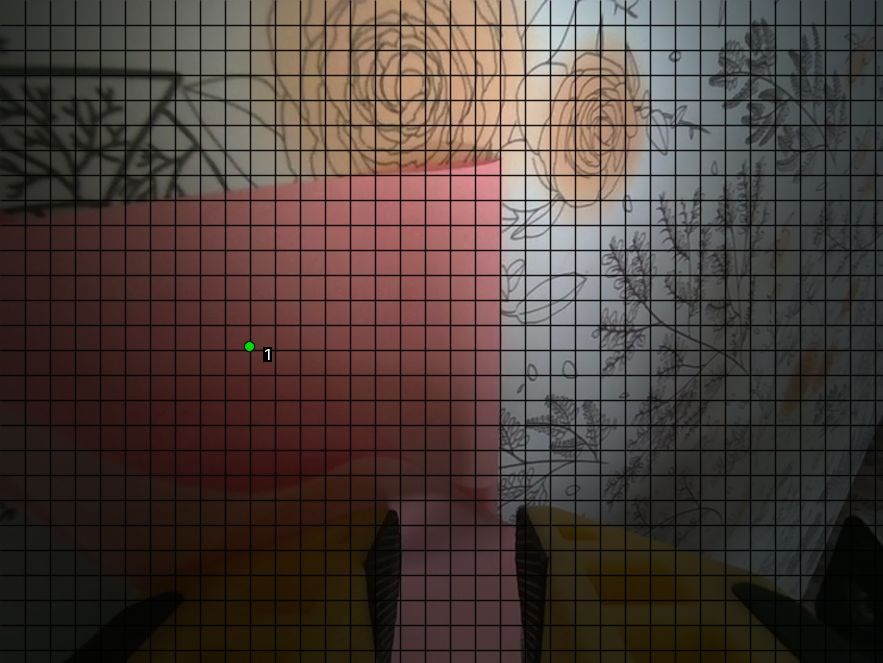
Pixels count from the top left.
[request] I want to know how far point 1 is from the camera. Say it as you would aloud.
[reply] Three inches.
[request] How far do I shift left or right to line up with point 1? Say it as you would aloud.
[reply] Left one inch.
